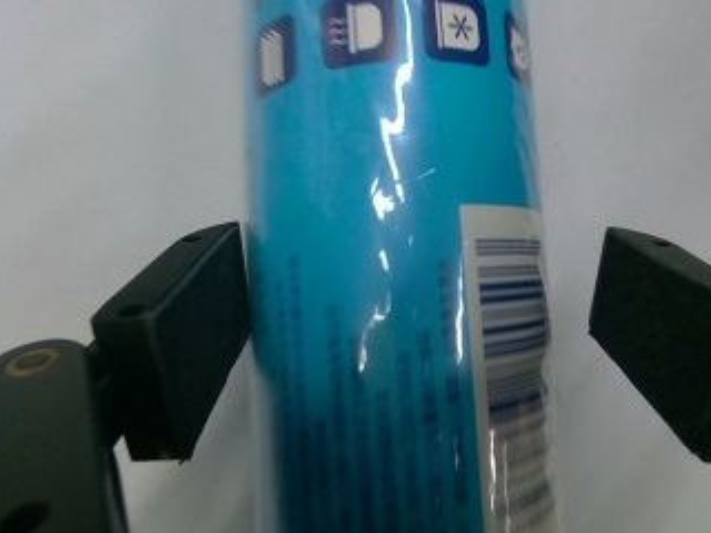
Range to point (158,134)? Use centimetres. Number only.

13.0

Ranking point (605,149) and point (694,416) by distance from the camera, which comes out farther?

point (605,149)

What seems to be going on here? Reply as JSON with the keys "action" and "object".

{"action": "positioning open gripper jaws around an object, perhaps to grasp or release it", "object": "blue cylindrical package"}

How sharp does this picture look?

rather soft and blurry

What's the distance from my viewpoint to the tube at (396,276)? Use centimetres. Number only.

7.5

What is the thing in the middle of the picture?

a blue plastic-wrapped roll

